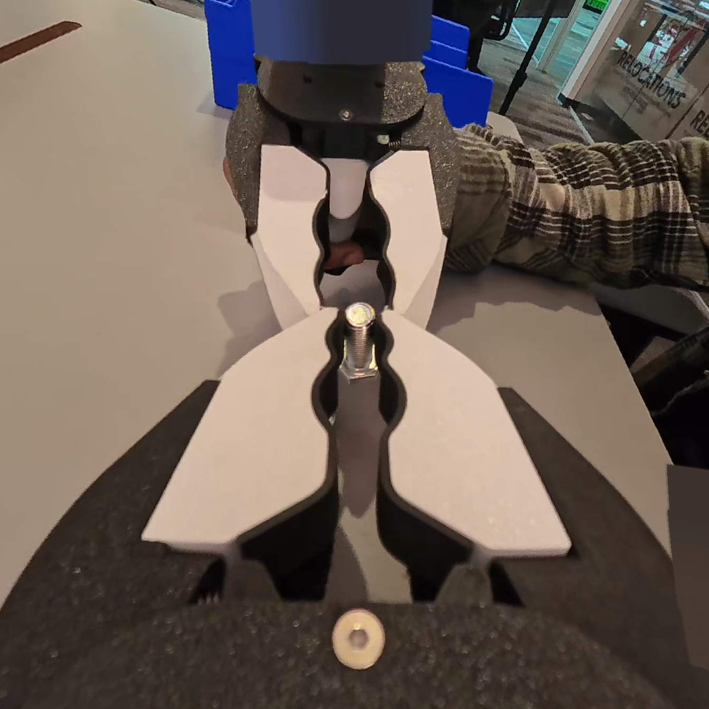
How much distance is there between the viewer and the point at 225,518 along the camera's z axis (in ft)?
0.221

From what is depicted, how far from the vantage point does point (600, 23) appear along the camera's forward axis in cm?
336.8

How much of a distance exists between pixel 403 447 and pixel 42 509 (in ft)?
0.573

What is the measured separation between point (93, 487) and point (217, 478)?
20 mm

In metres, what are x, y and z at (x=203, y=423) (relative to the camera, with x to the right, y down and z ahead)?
(-0.030, 0.013, 0.085)

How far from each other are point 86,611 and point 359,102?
186 millimetres

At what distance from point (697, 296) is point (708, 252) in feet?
6.533

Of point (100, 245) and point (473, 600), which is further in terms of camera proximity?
point (100, 245)

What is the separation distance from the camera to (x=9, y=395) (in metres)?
0.205

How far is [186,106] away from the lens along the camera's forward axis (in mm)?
433

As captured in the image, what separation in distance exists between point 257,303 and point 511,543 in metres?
0.243

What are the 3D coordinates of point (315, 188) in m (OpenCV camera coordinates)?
(-0.015, -0.066, 0.166)

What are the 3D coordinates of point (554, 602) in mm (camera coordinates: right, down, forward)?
(27, 33, 57)

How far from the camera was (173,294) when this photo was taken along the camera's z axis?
0.882 ft

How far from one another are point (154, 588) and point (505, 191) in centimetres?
30.2

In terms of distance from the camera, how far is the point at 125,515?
6.8 cm

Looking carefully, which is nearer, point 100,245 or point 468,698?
point 468,698

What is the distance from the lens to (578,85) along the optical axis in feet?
11.909

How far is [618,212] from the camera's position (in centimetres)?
32.4

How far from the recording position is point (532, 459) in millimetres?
78

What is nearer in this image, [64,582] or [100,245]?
[64,582]
